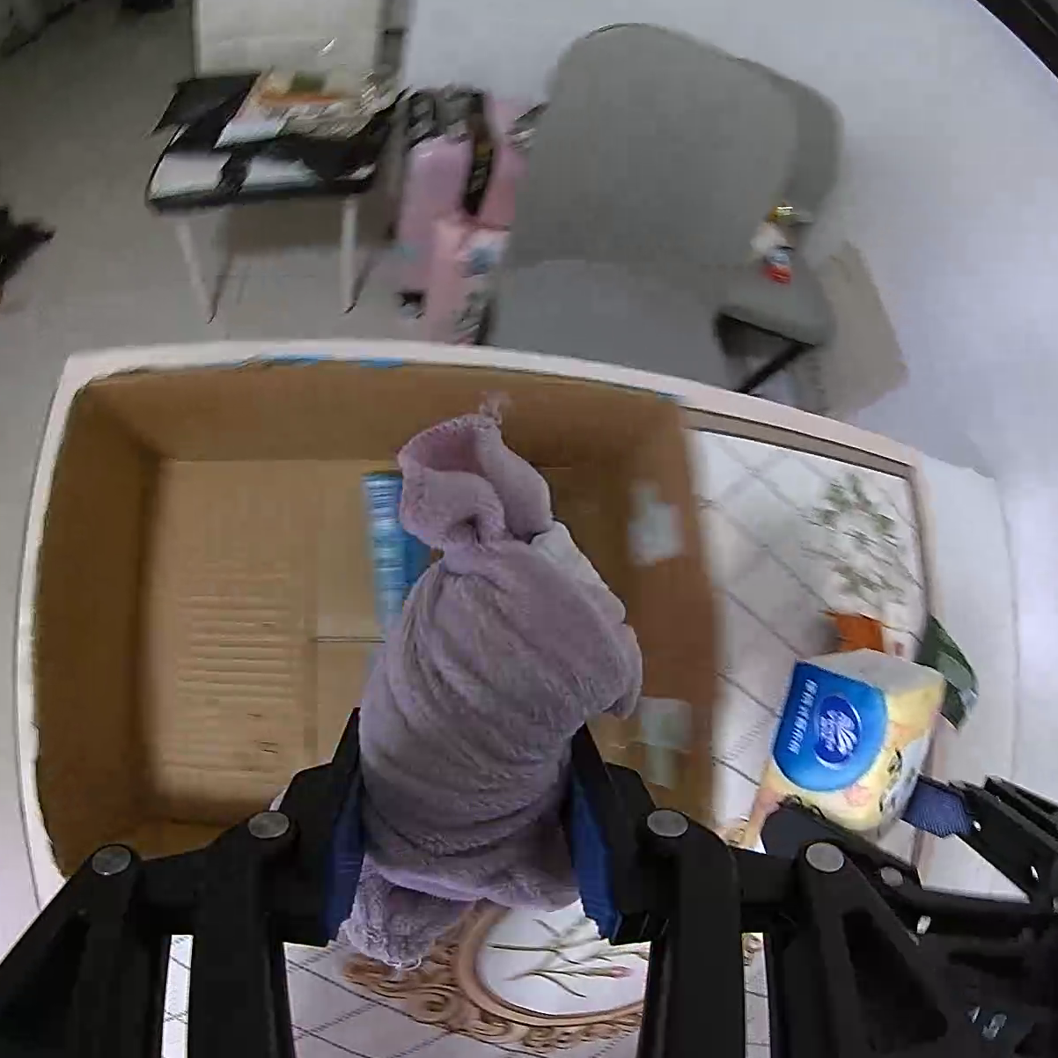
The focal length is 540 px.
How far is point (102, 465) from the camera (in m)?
0.246
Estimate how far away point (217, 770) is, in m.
0.290
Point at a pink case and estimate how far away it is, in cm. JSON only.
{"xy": [466, 253], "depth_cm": 81.4}
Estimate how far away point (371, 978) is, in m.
0.292
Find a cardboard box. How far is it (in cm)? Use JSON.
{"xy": [206, 634], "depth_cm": 30.3}
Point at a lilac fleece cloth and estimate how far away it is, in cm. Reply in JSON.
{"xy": [504, 650], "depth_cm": 8.8}
